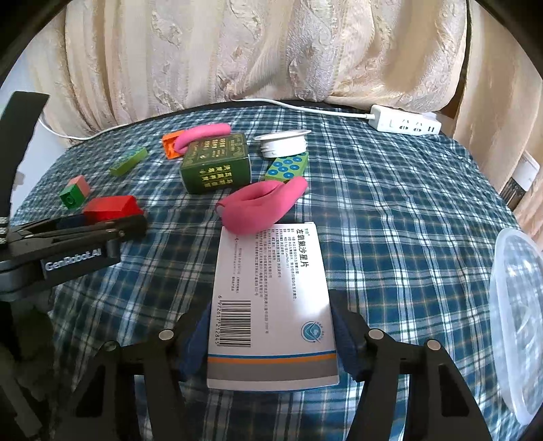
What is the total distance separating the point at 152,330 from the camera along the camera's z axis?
11.2 cm

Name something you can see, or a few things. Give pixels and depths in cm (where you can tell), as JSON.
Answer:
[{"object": "white medicine box", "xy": [272, 299], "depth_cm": 10.4}, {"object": "cream curtain", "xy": [255, 51]}, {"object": "clear plastic container", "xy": [519, 305]}, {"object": "white power strip", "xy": [404, 124], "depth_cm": 28.7}, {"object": "pink foam curler", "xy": [261, 207], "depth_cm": 12.5}]

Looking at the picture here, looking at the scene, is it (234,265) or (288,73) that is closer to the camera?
(234,265)

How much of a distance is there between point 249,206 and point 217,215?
0.056 m

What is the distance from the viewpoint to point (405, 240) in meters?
0.152

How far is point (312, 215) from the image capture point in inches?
6.69

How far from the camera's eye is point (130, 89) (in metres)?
0.324

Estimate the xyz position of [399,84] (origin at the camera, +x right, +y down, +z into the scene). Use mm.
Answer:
(232, -282, 250)

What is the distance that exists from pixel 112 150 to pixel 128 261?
32.2cm

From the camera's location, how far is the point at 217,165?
174 mm

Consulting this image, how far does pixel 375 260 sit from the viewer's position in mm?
142

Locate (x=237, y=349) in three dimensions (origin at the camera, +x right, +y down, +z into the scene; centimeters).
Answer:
(-1.6, 5.2, 8.7)

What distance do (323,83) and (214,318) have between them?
1.318ft

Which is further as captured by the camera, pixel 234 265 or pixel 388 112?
pixel 388 112

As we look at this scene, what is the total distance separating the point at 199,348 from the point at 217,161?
0.495ft

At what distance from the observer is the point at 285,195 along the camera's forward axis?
5.38 inches

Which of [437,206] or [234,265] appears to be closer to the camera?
[234,265]

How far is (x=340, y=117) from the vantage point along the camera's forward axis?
32.5cm
